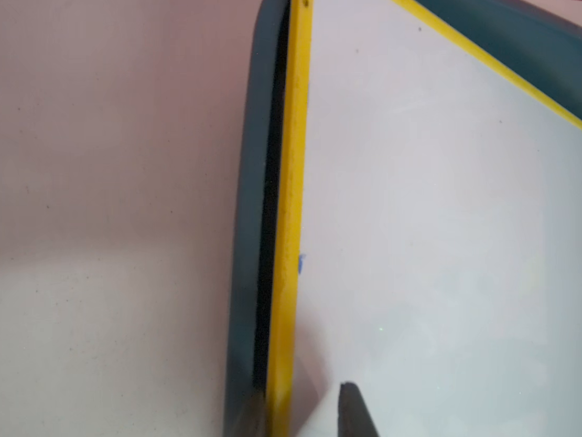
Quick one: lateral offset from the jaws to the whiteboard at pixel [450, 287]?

Just about 6.4 centimeters right.

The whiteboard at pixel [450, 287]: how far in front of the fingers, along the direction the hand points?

5.0 centimeters along the approach axis.

